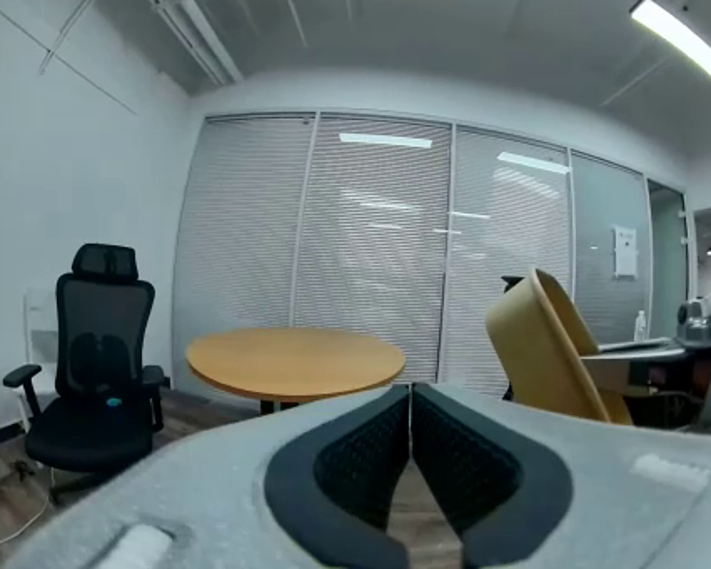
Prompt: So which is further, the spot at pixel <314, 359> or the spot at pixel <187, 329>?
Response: The spot at pixel <187, 329>.

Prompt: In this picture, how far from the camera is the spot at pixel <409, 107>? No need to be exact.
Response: Roughly 175 cm.

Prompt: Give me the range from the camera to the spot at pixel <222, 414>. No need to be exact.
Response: Roughly 181 cm.

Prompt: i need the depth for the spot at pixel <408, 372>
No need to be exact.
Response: Roughly 180 cm.

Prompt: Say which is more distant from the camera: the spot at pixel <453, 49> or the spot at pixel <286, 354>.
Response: The spot at pixel <453, 49>.

